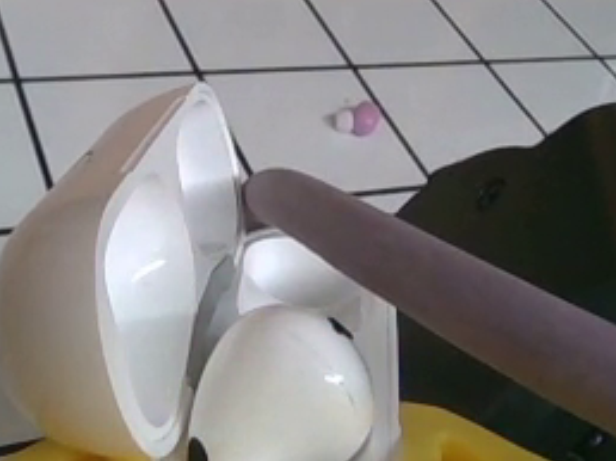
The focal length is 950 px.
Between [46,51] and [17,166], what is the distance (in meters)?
0.089

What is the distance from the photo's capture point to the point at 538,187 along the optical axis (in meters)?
0.146

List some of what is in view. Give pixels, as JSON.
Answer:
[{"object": "purple cable", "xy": [557, 345]}]

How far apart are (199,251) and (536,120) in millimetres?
504

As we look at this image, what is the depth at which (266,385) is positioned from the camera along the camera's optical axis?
78 mm

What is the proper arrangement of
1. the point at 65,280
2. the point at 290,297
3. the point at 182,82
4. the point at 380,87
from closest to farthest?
the point at 65,280
the point at 290,297
the point at 182,82
the point at 380,87

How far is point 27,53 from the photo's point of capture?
1.573 feet

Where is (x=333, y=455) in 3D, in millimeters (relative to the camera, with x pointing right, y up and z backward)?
(2, -18, -80)

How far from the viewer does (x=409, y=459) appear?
3.13 inches

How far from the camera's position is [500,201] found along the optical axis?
0.500 feet

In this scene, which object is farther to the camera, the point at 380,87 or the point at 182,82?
the point at 380,87

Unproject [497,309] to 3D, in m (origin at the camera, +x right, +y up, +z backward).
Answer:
(0.016, -0.007, -0.083)

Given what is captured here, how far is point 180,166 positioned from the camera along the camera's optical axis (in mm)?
101

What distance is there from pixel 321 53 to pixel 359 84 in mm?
32

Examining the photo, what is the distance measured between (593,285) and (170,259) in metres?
0.060

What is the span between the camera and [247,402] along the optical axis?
0.257ft

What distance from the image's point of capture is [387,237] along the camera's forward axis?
9.4 cm

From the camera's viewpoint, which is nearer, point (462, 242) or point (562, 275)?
point (562, 275)
